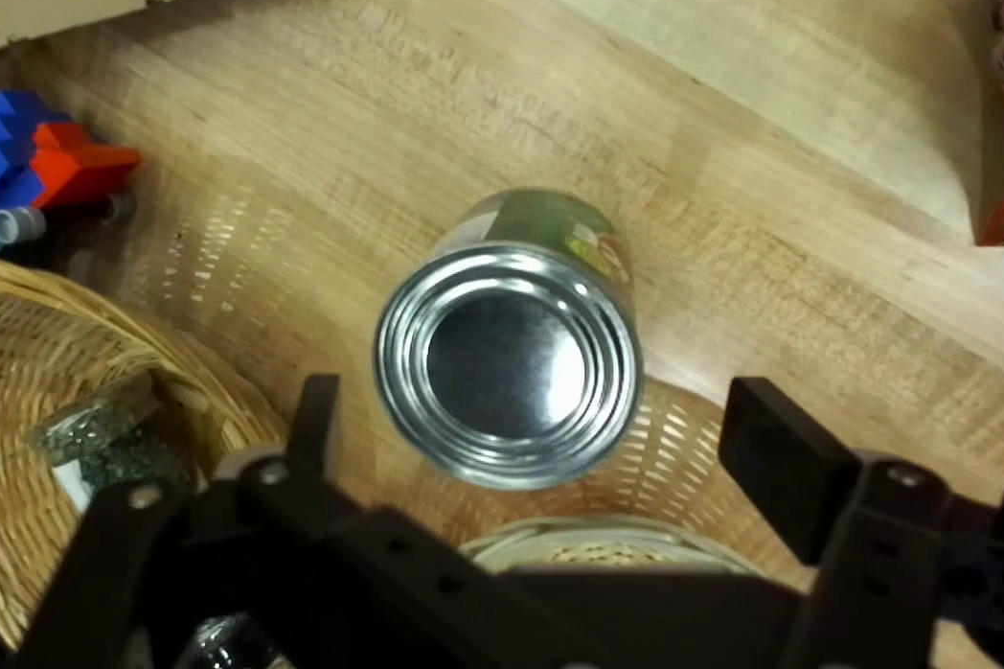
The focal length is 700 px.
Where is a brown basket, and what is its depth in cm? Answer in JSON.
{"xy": [18, 339], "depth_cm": 27.3}
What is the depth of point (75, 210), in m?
0.254
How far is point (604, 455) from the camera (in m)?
0.168
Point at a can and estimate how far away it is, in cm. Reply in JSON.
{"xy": [508, 354], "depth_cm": 16.5}
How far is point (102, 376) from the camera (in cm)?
29.8
